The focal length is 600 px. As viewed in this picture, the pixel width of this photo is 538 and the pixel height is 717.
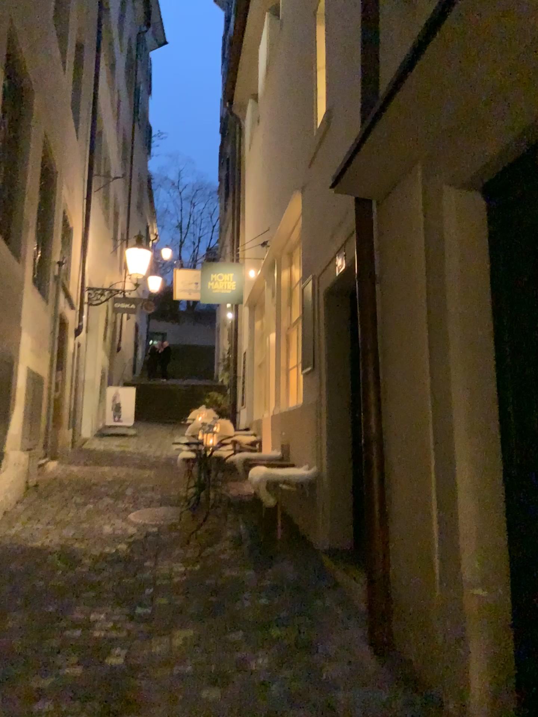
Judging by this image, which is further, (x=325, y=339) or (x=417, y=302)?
(x=325, y=339)

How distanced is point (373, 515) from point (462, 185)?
61.2 inches

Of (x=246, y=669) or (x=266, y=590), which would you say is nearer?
(x=246, y=669)

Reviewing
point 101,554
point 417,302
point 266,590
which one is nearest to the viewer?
point 417,302

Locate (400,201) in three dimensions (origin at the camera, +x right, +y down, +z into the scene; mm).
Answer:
(623, -700, 2803)

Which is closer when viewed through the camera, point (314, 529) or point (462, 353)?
point (462, 353)

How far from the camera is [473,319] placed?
7.58 feet

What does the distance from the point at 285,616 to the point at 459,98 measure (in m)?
2.68

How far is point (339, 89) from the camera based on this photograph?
4289 millimetres

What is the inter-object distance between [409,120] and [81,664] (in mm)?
2724

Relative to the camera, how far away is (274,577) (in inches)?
153

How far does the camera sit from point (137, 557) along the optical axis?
14.3 feet

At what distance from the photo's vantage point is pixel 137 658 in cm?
280

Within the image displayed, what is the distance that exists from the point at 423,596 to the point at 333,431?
6.62ft

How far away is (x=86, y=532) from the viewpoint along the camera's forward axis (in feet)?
16.0

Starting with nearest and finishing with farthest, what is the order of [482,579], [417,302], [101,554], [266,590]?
1. [482,579]
2. [417,302]
3. [266,590]
4. [101,554]

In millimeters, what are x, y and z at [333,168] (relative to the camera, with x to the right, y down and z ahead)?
(468, -1305, 4266)

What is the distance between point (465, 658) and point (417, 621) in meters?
0.42

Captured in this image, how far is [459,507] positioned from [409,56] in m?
1.62

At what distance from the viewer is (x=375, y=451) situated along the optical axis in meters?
2.91

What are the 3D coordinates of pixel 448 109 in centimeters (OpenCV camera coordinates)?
(67, -90, 223)

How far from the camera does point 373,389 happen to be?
2969mm

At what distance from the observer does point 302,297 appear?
4973mm
